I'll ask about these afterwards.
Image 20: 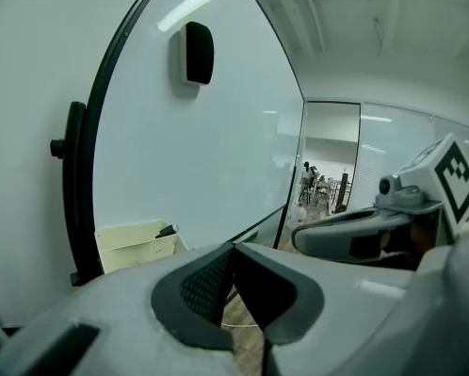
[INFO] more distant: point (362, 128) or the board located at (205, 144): point (362, 128)
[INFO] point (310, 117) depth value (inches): 89
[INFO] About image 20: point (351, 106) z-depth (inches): 69
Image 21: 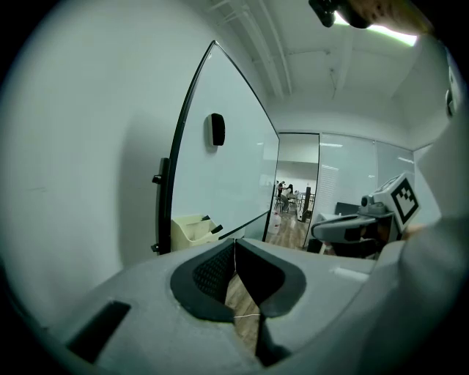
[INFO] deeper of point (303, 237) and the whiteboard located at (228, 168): point (303, 237)
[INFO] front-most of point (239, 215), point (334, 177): point (239, 215)
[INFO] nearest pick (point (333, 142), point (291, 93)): point (333, 142)
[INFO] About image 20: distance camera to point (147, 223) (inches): 9
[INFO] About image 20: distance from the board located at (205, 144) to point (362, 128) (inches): 99
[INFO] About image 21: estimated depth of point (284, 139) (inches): 96
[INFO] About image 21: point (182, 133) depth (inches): 11
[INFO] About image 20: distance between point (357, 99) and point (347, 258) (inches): 110
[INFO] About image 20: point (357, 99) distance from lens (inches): 62
